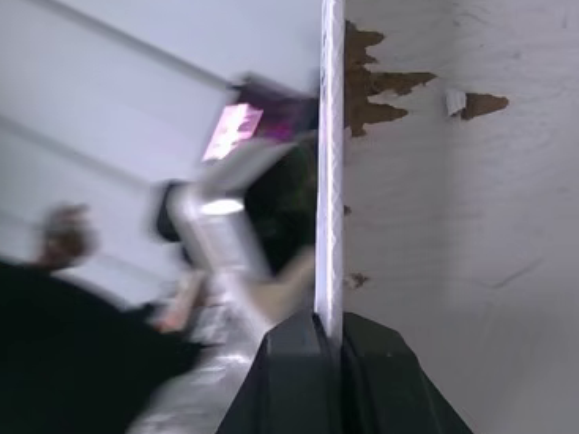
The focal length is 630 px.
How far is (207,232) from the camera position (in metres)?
0.219

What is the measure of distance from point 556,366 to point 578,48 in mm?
62

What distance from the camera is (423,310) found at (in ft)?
0.387

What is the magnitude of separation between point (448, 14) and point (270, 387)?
0.279 ft

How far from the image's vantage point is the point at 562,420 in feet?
0.376

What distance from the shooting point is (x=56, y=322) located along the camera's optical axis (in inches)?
34.47

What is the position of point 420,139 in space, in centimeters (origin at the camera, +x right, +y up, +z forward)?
(2.5, 1.4, 12.0)

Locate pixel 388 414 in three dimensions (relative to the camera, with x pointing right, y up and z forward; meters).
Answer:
(0.011, -0.022, 0.067)

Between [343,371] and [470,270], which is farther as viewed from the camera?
[470,270]

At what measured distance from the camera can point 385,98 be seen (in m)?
0.122

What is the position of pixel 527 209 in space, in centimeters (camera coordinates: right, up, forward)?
(4.5, 0.1, 11.8)

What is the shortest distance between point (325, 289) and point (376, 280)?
0.098ft

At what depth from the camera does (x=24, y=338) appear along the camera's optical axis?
852mm

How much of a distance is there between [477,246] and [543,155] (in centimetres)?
2.1

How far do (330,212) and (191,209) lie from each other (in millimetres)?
129

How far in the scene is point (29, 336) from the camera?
0.855m

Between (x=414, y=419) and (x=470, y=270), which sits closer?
(x=414, y=419)

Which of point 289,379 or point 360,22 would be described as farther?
point 360,22

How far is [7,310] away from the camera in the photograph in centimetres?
86.5

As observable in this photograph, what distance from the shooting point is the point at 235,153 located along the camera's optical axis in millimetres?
233
